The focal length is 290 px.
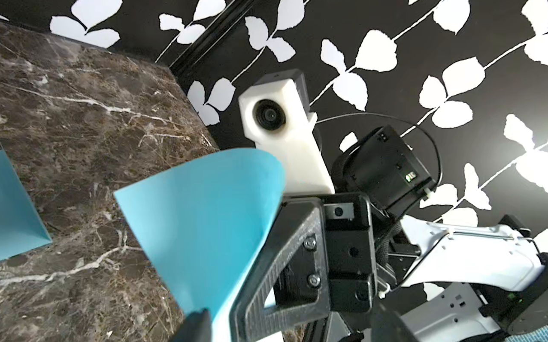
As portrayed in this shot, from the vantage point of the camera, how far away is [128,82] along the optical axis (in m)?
0.631

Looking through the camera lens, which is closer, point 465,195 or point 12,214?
point 12,214

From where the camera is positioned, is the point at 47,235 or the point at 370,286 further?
the point at 47,235

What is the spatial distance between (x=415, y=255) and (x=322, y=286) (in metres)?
0.163

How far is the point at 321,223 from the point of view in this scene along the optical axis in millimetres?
168

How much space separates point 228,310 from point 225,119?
2.629 feet

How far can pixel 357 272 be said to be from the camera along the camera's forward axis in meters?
0.175

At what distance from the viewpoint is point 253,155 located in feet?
0.453

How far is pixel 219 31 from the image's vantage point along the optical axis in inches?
32.49

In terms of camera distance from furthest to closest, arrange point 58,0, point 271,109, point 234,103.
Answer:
point 234,103
point 58,0
point 271,109

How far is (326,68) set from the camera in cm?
75.7

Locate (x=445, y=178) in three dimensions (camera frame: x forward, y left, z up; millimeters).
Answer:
(701, -433, -16)

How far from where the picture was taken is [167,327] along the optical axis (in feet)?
1.318

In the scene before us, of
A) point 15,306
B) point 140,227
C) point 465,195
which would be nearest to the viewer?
point 140,227

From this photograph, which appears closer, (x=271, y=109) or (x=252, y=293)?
(x=252, y=293)

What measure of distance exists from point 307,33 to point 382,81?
0.234m

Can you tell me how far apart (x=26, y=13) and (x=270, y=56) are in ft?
1.666

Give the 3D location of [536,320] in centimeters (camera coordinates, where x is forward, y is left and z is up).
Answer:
(33.6, -31.9, -17.0)

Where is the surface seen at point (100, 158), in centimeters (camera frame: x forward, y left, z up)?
(46.6, 26.7, 2.0)

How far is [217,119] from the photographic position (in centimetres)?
88.5

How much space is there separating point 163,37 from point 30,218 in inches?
21.61

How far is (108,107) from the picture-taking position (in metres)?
0.541

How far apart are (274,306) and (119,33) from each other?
2.324 feet
